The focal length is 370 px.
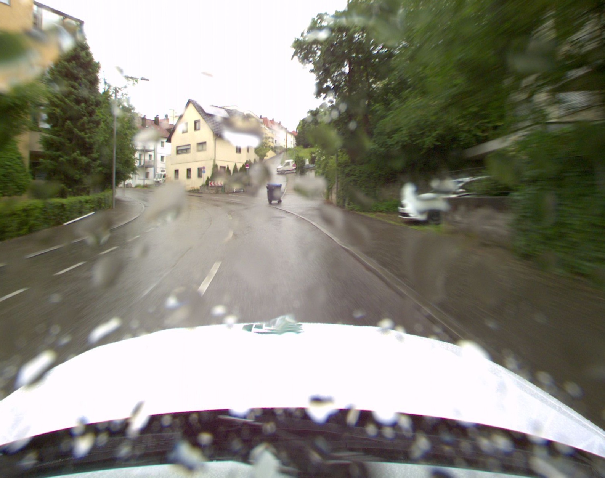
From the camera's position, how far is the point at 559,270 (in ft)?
20.1

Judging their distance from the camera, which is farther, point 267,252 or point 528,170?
point 267,252

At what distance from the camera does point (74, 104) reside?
15.8 meters

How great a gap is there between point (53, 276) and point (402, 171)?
15.9 meters

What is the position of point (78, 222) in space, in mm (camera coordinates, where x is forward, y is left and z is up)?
(14613, 9364, 648)

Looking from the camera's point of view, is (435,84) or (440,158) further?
(440,158)

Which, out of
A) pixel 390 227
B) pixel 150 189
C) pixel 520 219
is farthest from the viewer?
pixel 150 189

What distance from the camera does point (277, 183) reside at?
84.3 feet

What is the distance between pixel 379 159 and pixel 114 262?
14.9m

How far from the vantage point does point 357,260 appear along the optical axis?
771cm

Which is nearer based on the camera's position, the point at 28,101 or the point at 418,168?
the point at 28,101

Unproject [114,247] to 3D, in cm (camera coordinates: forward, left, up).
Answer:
(914, 485, -23)

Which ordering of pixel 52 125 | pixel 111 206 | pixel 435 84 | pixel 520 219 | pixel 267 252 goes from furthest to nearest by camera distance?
pixel 111 206, pixel 52 125, pixel 267 252, pixel 520 219, pixel 435 84

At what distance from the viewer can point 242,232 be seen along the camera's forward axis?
12.0 m

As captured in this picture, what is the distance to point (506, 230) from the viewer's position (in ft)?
24.9

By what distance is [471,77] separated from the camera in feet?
14.7

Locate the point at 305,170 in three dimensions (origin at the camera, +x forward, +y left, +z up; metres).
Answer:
(60.85, -0.20, 11.23)

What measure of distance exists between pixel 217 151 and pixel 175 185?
28.1 feet

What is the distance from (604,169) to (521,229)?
198 cm

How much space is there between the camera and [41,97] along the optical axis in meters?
8.94

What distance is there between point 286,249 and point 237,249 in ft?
3.82

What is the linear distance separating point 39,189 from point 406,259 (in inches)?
693

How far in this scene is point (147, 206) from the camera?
24.5 m
